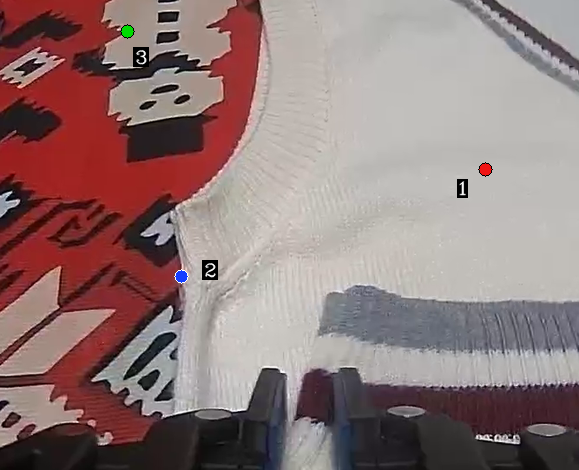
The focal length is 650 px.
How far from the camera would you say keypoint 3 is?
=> Roughly 30.1 centimetres from the viewpoint.
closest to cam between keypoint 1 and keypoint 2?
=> Keypoint 2 is in front.
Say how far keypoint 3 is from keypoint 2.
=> Somewhere around 16.4 centimetres.
